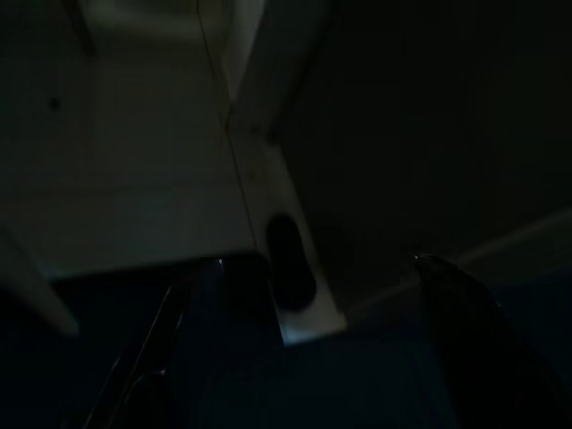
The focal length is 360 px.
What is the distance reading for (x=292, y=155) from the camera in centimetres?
87.8

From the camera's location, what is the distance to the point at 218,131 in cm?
91.0

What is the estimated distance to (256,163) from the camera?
35.91 inches

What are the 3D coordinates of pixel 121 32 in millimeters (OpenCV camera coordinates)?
(-427, -465, 933)

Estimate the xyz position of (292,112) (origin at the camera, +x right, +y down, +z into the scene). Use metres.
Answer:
(0.015, -0.235, 0.853)

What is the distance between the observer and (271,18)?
682mm

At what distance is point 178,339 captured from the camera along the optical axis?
0.074 m

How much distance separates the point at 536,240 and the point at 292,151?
22.23 inches

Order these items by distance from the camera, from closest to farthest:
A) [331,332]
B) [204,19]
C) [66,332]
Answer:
[66,332]
[331,332]
[204,19]

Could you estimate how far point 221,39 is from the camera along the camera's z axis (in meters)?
1.045

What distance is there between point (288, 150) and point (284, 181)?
0.258ft

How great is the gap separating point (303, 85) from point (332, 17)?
0.501 ft

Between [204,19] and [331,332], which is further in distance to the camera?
[204,19]

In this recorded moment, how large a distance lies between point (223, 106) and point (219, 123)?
4.8 cm

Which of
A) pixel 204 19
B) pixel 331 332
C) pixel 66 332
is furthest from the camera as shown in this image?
pixel 204 19

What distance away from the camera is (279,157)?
934 mm

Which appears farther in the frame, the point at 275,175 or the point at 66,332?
the point at 275,175

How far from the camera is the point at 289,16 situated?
68.5 cm

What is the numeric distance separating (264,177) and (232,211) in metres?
0.130

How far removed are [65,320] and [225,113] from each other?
57.8cm

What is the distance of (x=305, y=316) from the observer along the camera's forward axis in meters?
0.779

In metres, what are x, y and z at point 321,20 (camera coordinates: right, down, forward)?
(0.068, -0.375, 0.704)
